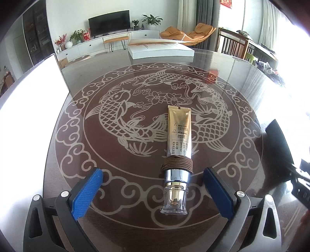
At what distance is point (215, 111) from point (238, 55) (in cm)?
226.1

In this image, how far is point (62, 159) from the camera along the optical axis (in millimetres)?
120

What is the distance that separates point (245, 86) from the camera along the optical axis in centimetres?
23.1

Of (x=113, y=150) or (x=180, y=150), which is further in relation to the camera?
(x=113, y=150)

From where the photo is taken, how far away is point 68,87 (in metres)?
0.226

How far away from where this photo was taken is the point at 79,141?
13.6cm

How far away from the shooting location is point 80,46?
1.707 meters

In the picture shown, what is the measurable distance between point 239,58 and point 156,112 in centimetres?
68.8

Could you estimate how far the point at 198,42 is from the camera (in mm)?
1454

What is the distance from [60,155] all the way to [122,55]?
1.164 ft

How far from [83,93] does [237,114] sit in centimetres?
28.9

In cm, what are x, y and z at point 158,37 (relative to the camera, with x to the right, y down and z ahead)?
(14.7, -214.6, 198.2)

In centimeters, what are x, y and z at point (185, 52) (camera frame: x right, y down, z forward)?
(10.8, -26.6, 30.9)

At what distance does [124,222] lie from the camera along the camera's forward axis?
3.36 inches

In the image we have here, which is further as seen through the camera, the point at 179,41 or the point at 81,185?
the point at 179,41

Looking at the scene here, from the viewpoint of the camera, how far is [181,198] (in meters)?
0.082

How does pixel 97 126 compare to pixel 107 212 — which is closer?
pixel 107 212
